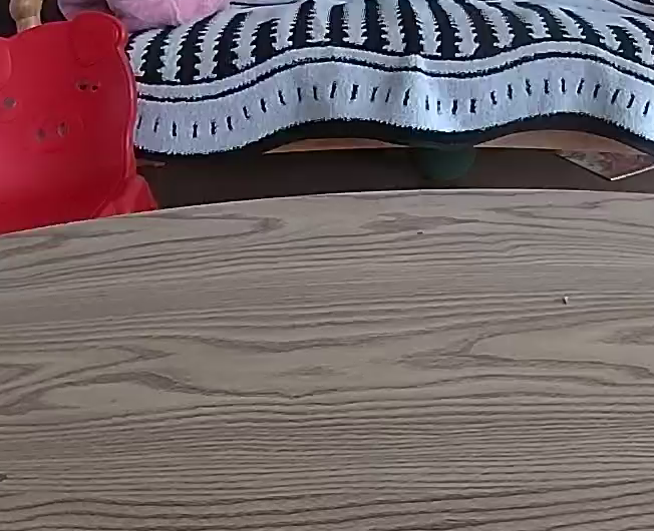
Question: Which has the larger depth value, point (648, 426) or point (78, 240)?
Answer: point (78, 240)

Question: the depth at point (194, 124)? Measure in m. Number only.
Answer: 1.017

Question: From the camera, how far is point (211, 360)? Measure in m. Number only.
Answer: 0.341

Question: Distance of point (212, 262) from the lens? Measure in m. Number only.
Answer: 0.427

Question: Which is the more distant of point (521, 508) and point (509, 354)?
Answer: point (509, 354)

